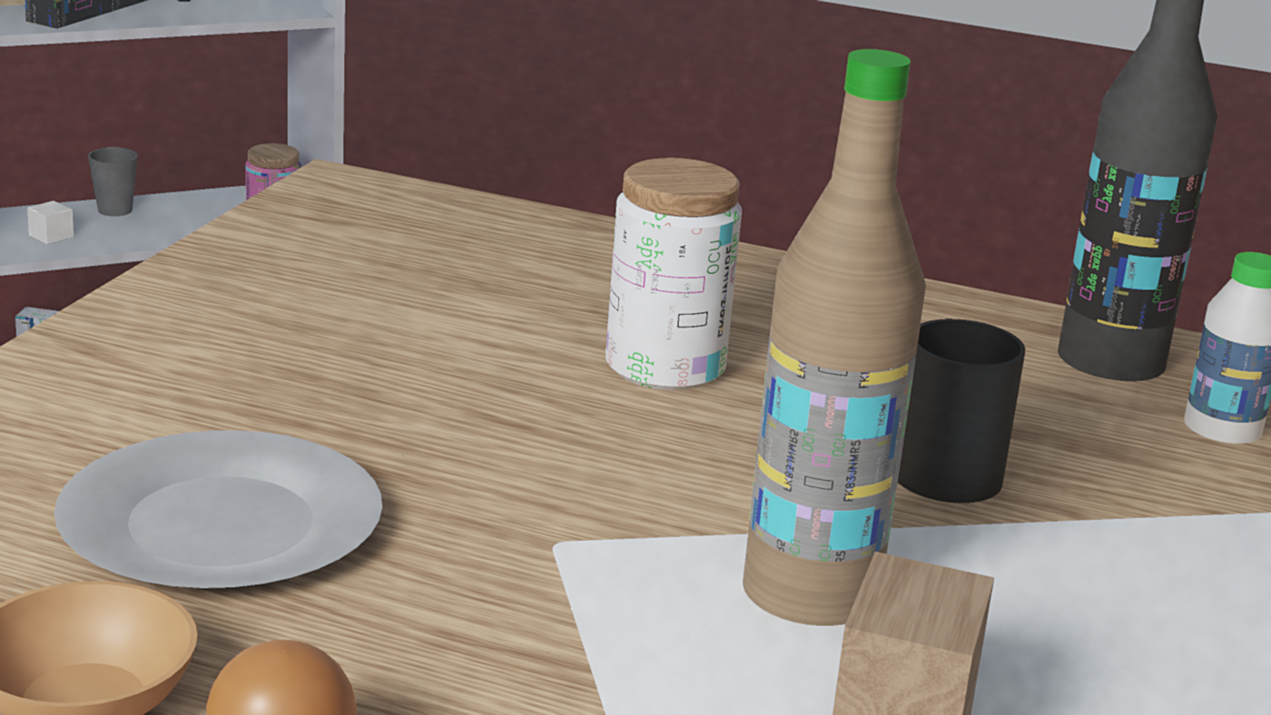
Operator: How far off is the jar near <673, 273> from whoever took this picture? Roughly is fine.
Robot: ~1.3 metres
Operator: How far off is the mug near <960, 410> from whoever took this picture? Roughly is fine.
Robot: ~1.2 metres
Operator: How far off is the plate near <218, 509> from whoever took this picture? Roughly is fine.
Robot: ~1.1 metres
Operator: How far off is pixel <709, 558> from whoever took this picture? Roughly is fine.
Robot: ~1.1 metres
